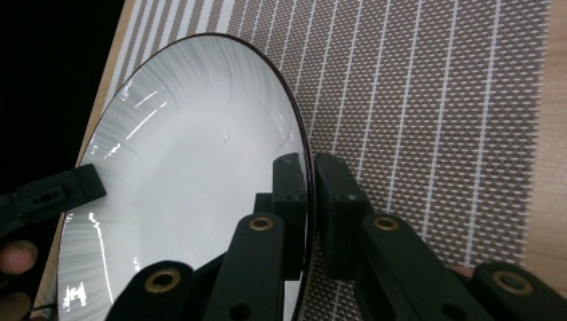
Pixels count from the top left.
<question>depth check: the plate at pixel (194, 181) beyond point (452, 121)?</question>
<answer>yes</answer>
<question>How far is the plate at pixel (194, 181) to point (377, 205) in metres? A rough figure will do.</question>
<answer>0.10 m</answer>
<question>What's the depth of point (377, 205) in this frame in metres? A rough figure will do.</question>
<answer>0.10 m</answer>
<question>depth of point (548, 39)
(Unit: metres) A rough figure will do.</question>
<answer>0.09 m</answer>
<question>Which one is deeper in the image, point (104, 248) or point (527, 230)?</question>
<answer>point (104, 248)</answer>
